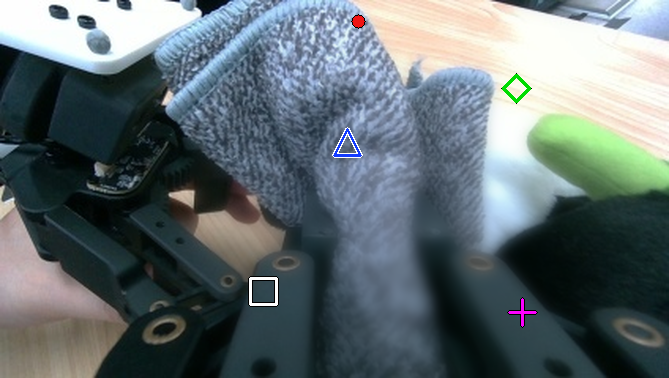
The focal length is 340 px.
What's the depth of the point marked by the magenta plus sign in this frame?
0.057 m
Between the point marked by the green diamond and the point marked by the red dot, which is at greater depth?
the point marked by the green diamond
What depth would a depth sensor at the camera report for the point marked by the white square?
0.062 m
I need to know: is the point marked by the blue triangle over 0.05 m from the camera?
yes
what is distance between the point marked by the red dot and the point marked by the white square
0.067 m
